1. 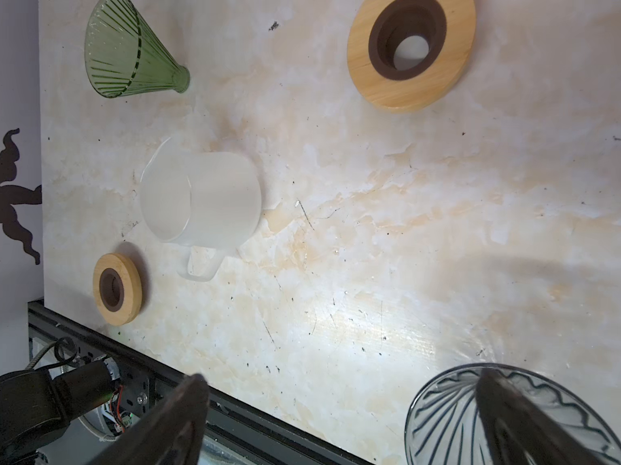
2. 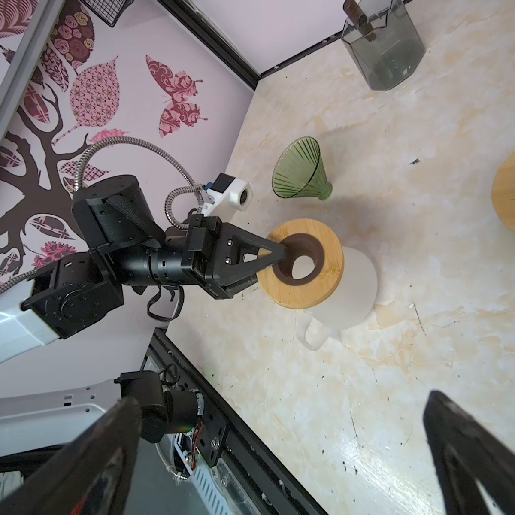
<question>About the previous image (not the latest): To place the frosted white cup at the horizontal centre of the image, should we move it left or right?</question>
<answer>right</answer>
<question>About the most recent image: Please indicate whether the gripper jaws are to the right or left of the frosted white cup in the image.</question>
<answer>left</answer>
